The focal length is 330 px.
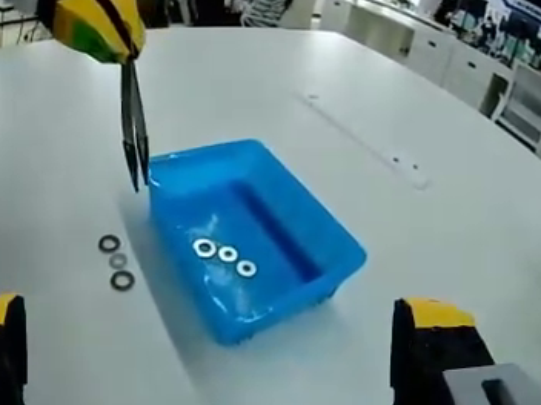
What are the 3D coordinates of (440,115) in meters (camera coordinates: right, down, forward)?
(0.411, -0.186, 0.678)

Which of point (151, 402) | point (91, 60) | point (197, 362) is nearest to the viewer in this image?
point (151, 402)

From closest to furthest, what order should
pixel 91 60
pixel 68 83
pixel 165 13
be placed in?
1. pixel 68 83
2. pixel 91 60
3. pixel 165 13

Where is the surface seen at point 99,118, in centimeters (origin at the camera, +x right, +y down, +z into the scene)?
(-23.0, -11.0, 38.4)

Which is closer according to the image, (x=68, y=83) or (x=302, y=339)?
(x=302, y=339)

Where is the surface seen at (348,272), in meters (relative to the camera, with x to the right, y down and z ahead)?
(0.056, 0.050, 0.225)

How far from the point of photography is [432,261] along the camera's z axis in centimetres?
32.5

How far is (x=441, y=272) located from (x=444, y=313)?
10.09 inches

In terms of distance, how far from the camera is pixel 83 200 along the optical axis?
277 mm

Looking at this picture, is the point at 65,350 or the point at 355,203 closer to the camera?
the point at 65,350

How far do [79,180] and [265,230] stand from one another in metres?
0.197

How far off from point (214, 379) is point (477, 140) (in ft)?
2.359

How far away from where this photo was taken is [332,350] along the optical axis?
231mm

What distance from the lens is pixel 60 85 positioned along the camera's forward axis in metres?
0.431

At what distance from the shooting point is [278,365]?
214 millimetres

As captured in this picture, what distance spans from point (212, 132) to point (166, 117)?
7.2 centimetres

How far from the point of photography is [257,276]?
0.265 m

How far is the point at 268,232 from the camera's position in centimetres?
30.5

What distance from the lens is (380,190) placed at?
39.8 centimetres

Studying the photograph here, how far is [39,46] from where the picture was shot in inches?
21.77

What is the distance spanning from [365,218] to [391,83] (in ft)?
1.868

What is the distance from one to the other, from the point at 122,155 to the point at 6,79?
1.161 ft

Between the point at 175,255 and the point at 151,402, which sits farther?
the point at 175,255
